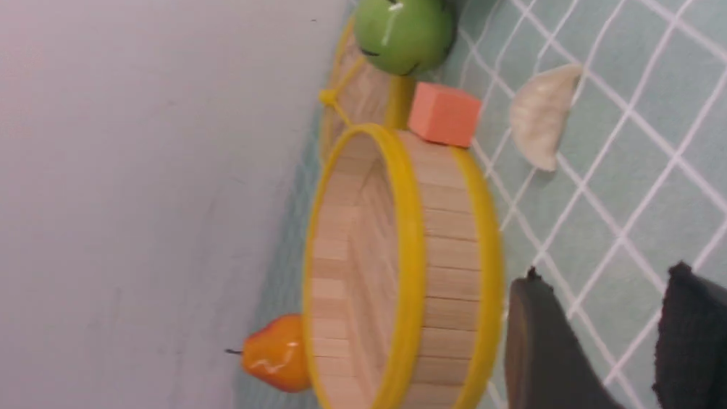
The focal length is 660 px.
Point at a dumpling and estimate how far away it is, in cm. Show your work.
Pixel: (540, 106)
Edges: (527, 159), (551, 70)
Size in the image = √((551 - 527)² + (159 - 70)²) = 92 px
Physical size ≈ 5.0 cm
Depth = focal length · physical size / size in the image = 660 · 5.0 / 92 = 35.9 cm
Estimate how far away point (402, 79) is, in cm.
54.8
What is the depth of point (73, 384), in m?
1.03
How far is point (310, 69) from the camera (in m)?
0.80
